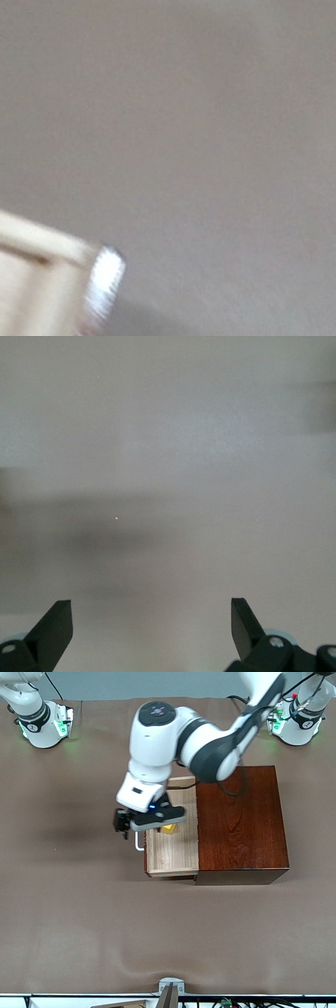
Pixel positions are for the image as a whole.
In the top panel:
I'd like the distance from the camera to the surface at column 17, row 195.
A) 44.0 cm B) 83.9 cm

A

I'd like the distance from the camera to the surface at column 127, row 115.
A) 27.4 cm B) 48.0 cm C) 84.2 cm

B

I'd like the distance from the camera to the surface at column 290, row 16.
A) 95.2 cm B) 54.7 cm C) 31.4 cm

B

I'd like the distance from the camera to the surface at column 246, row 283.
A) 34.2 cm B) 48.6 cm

B

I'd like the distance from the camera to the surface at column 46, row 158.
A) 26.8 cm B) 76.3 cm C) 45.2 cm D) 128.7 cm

C

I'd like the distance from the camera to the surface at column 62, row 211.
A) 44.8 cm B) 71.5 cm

A

